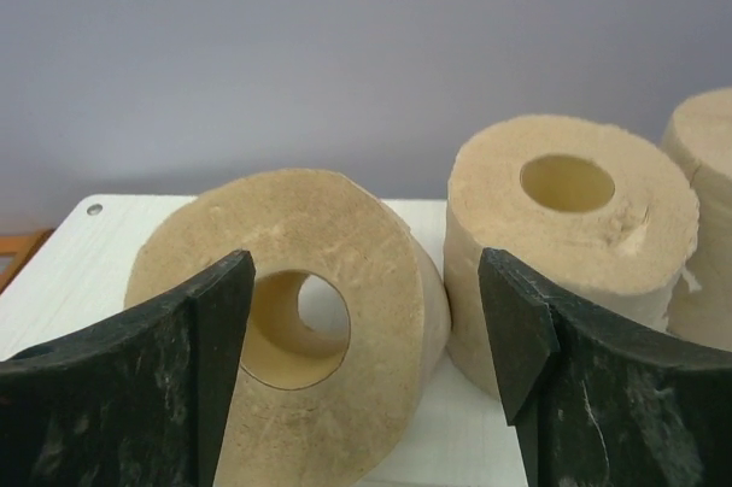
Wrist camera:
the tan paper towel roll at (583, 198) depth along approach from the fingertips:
64 mm.
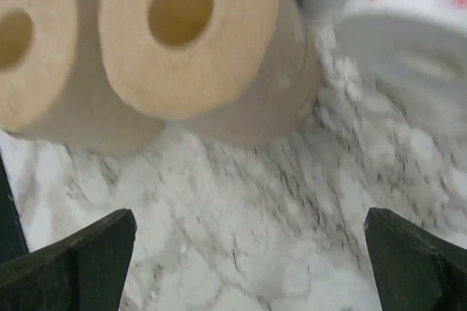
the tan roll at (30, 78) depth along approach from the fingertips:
112 mm.
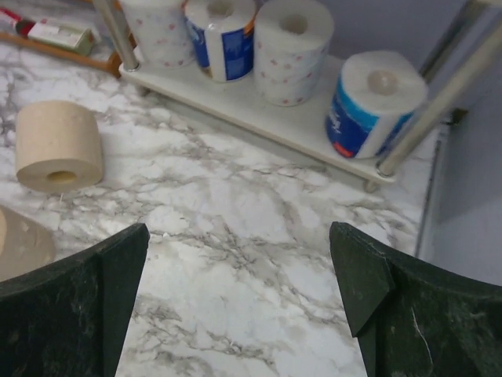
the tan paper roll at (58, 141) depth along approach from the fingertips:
260 mm.
